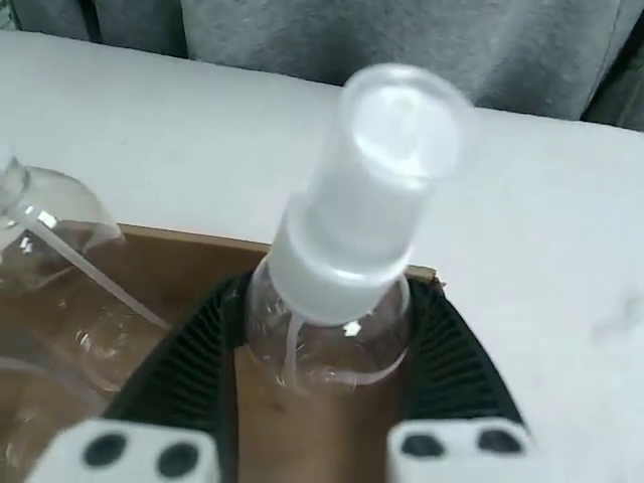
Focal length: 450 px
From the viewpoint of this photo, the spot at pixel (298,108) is 30.0 centimeters away.
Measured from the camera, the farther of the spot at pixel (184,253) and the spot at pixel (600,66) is the spot at pixel (600,66).
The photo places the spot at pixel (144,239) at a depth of 16.5 centimeters.
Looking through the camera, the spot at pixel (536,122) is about 31.0 centimeters away.
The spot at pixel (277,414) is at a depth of 18.2 centimeters.
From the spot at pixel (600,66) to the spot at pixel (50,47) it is 38.2 centimeters.
